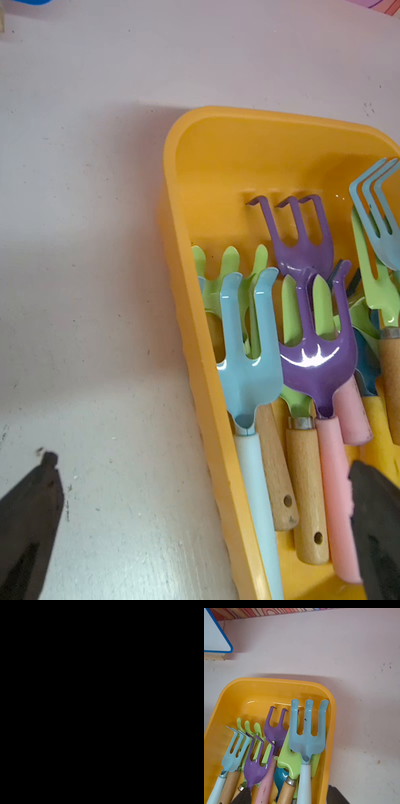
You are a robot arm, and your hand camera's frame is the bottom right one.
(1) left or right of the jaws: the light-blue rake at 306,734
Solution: From the hand's current position, the light-blue rake at 306,734 is to the right.
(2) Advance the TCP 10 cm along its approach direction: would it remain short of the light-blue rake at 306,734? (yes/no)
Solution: Yes.
